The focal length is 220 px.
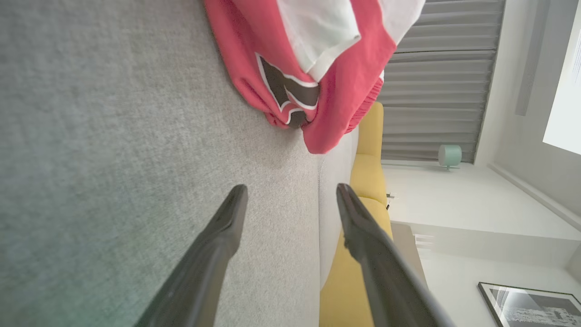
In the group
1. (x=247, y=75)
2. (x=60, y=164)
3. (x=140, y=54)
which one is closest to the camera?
(x=60, y=164)

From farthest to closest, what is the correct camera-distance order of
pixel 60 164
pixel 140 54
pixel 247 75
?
1. pixel 247 75
2. pixel 140 54
3. pixel 60 164

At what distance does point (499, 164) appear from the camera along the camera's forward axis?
8.216ft

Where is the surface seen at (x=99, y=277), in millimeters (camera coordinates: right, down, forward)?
(-79, 43, 89)

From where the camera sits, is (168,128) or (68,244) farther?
(168,128)

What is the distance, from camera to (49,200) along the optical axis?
0.072 m

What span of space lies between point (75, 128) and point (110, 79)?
0.083 feet

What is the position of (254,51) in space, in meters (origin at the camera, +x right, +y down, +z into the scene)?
(-0.023, -0.076, 0.137)

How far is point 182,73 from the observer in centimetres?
11.9

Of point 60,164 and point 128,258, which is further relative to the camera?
point 128,258

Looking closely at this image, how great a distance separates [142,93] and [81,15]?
0.113ft

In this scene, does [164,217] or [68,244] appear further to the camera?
[164,217]

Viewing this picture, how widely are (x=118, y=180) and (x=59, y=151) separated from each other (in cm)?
2.5

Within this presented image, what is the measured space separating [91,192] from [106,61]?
0.173ft

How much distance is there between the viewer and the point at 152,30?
0.342 ft

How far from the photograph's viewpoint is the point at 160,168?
0.114m

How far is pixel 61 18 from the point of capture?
0.230ft

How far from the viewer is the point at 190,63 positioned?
12.4 centimetres

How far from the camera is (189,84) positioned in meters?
0.124

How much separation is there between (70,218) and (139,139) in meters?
0.042

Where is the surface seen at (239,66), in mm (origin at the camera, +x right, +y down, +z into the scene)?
(-32, -66, 137)

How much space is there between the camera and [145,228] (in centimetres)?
10.9

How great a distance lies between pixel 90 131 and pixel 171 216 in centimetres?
5.7
